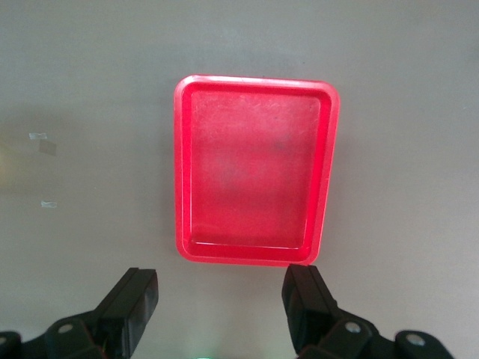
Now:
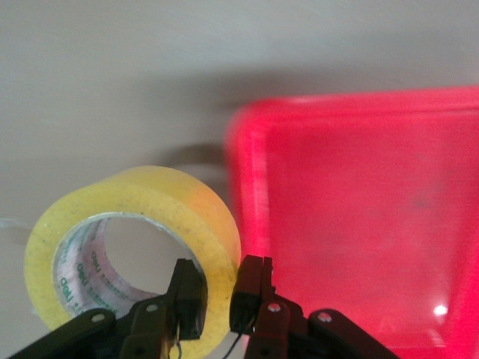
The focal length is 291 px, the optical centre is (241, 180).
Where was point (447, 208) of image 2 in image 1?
[294, 151]
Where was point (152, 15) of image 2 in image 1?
[141, 25]
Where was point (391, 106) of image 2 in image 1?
[259, 87]
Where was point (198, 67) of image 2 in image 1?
[162, 55]
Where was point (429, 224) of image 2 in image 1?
[285, 160]
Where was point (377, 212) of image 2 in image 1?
[255, 150]
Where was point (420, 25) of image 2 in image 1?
[273, 48]
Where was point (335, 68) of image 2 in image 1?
[232, 64]
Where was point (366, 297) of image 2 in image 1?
[251, 207]
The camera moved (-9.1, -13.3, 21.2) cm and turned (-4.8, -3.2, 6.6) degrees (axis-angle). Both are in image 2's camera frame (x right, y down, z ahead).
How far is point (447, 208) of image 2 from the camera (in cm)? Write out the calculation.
Same point in image 1: (294, 151)
Lens distortion: small
With the camera's turn undone = (294, 151) rotated by (4.8, 3.2, -6.6) degrees = (307, 119)
Parallax in x = 307 - 447 = -140 px
Pixels from centre = 307 - 241 = 66 px
Depth = (focal length × move right - pixels from centre × move ahead) / parallax = (291 × (-9.1) - 66 × 21.2) / (-140) = (-2648.1 - 1399.2) / (-140) = -4047.3 / (-140) = 28.9 cm
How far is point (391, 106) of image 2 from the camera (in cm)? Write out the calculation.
Same point in image 1: (259, 87)
Lens distortion: small
With the camera's turn undone = (259, 87) rotated by (4.8, 3.2, -6.6) degrees = (264, 56)
Parallax in x = 264 - 391 = -127 px
Pixels from centre = 264 - 241 = 23 px
Depth = (focal length × move right - pixels from centre × move ahead) / parallax = (291 × (-9.1) - 23 × 21.2) / (-127) = (-2648.1 - 487.6) / (-127) = -3135.7 / (-127) = 24.7 cm
